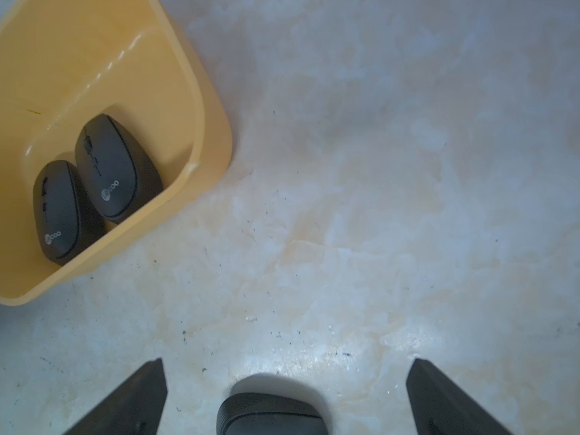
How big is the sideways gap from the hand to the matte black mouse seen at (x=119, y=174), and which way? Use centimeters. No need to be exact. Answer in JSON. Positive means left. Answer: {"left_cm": 13}
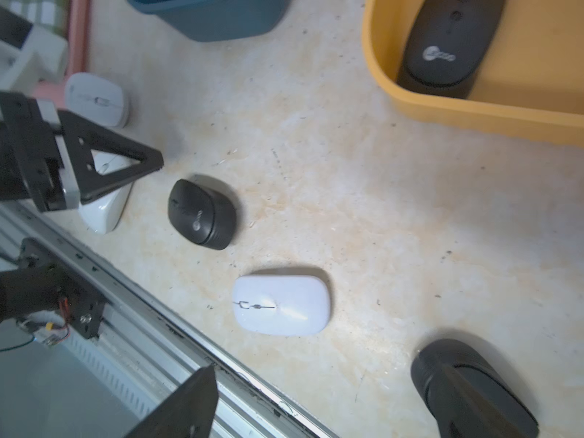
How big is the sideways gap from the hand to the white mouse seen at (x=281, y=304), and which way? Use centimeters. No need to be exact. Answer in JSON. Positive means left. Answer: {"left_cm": 4}
